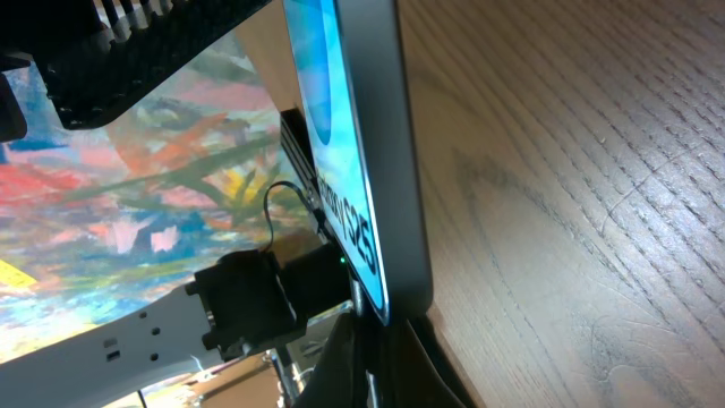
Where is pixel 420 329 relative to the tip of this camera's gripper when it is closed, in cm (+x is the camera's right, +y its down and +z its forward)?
(5.8, 8.4, 24.7)

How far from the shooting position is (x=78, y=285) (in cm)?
116.4

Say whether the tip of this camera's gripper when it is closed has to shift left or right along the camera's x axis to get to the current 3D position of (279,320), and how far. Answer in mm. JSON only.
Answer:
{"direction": "left", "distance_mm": 69}

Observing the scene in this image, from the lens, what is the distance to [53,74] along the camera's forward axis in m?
0.096

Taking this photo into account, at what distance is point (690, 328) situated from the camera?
0.442 feet

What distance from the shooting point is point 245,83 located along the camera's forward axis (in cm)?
87.2

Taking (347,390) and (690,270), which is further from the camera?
(690,270)

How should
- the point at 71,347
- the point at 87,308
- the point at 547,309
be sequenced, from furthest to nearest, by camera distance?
the point at 87,308 → the point at 71,347 → the point at 547,309

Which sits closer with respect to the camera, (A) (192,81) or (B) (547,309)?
(B) (547,309)

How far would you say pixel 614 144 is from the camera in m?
0.136

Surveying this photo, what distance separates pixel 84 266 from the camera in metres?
1.107

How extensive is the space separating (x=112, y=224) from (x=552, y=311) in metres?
1.155

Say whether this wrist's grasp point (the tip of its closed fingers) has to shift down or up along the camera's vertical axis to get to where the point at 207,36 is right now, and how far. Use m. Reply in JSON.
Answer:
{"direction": "up", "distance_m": 0.080}

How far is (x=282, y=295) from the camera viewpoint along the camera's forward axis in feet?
1.087

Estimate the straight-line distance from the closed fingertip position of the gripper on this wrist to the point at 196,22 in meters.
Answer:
0.093

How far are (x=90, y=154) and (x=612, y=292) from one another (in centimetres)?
97.8

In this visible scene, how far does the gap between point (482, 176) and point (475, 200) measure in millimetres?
18

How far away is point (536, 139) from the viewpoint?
0.165 metres

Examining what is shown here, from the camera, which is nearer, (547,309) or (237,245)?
(547,309)

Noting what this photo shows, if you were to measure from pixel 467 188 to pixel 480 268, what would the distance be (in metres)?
0.054

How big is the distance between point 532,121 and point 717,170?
0.066 meters

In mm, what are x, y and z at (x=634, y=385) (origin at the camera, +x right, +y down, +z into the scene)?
(124, 83, 164)

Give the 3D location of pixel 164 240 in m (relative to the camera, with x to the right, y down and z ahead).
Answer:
(-0.641, 0.127, 1.206)

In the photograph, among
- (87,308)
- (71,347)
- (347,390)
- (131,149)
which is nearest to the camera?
(347,390)

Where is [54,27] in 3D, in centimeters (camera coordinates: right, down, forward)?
(-7.7, -4.4, 9.3)

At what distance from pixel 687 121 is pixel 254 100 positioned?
36.25 inches

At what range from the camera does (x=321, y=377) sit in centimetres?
6.5
